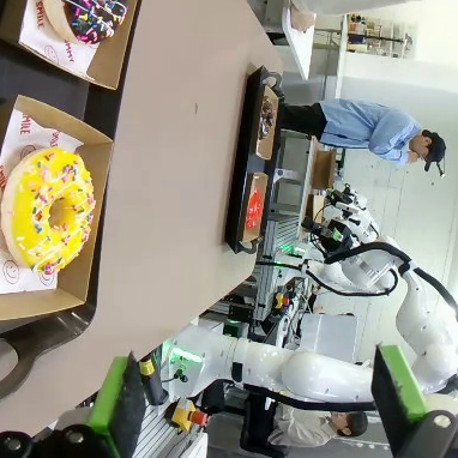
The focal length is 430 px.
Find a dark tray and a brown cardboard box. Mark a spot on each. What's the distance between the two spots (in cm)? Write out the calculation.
Dark tray: at (247, 163), depth ≈ 86.6 cm
Brown cardboard box: at (18, 305), depth ≈ 28.3 cm
Gap in the image plane ≈ 22.6 cm
Depth gap = 86.6 − 28.3 = 58.3 cm
Distance = √(gap in the image plane² + depth gap²) = √(22.6² + 58.3²) = 62.5 cm
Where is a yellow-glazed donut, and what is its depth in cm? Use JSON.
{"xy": [44, 237], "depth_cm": 28.4}
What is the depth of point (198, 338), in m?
1.090
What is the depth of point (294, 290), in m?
2.923
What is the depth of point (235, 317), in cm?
278.1
